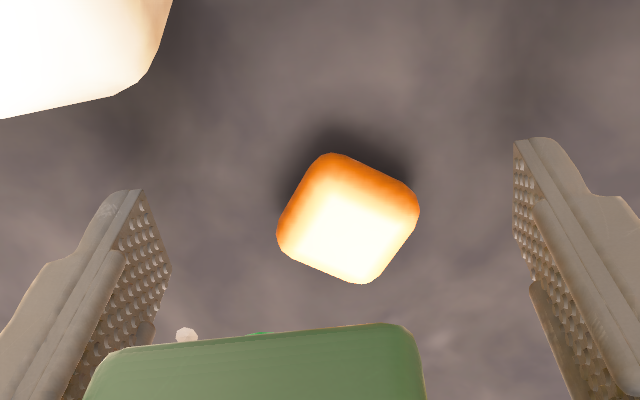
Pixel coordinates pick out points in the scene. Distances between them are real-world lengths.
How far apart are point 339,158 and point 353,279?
37mm

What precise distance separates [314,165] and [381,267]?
0.120 feet

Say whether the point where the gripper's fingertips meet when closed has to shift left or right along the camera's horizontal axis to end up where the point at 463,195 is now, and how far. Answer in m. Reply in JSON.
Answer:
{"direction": "right", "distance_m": 0.040}

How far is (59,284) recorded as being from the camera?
0.403 feet

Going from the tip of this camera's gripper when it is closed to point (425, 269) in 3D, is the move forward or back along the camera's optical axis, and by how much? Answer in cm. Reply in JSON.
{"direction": "forward", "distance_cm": 3.5}

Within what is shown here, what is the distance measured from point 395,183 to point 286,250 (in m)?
0.036

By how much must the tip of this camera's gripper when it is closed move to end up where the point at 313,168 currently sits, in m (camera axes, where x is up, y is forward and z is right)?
(0.011, 0.003, -0.004)

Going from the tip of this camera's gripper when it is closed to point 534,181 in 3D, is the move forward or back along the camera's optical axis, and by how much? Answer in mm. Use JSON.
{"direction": "back", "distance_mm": 28}

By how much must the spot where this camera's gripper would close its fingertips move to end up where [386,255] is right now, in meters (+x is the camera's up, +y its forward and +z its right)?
(-0.013, 0.010, 0.016)

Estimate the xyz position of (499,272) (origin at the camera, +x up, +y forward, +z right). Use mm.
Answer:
(-24, 193, 58)

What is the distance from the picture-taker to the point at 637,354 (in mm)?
86

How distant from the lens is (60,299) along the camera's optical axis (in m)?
0.119

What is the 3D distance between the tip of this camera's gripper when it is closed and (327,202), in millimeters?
2

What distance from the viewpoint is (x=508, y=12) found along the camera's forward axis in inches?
5.83

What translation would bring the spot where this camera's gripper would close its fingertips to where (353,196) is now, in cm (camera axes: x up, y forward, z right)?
(0.3, 0.0, 0.6)

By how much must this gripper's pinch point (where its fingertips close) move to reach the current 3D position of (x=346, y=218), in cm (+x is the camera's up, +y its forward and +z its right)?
(-0.3, 0.3, 0.5)

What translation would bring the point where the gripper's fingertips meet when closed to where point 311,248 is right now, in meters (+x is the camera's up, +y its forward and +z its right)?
(-0.011, 0.009, -0.005)

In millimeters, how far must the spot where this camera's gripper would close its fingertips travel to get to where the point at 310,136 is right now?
23

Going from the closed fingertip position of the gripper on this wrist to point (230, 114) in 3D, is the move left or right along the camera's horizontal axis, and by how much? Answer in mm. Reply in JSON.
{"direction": "left", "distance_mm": 28}

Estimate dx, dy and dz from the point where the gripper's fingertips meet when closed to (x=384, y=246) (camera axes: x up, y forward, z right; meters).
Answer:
(-0.011, 0.008, 0.015)
